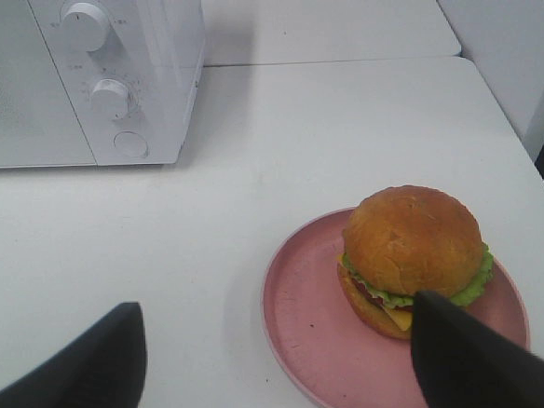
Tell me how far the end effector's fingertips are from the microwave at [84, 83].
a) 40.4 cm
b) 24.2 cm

a)

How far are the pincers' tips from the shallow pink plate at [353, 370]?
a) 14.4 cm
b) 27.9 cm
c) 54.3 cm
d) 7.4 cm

b)

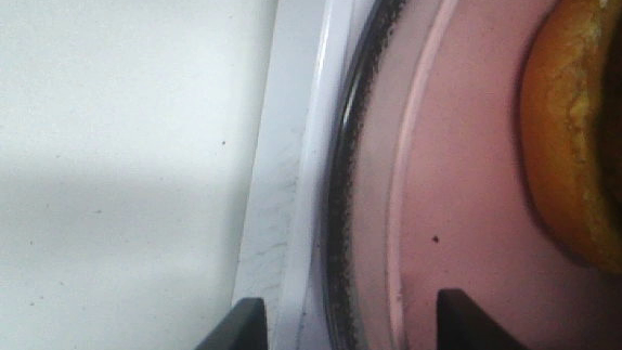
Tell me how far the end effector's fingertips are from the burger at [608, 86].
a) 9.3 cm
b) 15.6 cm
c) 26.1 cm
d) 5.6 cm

a)

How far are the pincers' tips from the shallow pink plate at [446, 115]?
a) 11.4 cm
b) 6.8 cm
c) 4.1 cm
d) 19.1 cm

b)

